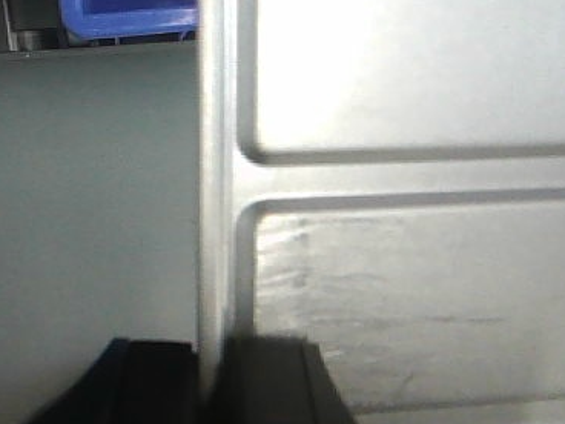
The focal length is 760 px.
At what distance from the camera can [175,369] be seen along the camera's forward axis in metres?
0.10

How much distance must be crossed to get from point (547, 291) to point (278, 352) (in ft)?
0.20

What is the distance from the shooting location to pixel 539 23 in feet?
0.42

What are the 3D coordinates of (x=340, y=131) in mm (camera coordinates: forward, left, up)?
(124, -9, 13)

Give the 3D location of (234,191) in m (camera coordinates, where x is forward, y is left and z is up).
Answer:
(0.120, 0.008, 0.003)

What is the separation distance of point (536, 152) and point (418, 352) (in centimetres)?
4.0

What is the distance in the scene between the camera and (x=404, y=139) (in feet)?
0.42

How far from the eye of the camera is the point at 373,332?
136 mm

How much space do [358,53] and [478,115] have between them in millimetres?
24

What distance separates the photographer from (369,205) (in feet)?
0.43

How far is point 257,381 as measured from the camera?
99 mm

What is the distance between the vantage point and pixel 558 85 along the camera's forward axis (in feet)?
0.44

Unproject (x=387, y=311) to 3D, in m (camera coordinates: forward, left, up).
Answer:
(0.136, -0.018, -0.018)

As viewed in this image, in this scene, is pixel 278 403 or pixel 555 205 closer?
pixel 278 403

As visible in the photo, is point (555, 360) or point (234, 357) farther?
point (555, 360)

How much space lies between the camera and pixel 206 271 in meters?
0.12

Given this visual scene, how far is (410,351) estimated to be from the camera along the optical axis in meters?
0.14

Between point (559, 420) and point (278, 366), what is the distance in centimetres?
7.4

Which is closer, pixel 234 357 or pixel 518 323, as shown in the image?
pixel 234 357

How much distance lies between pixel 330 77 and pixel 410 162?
0.067ft
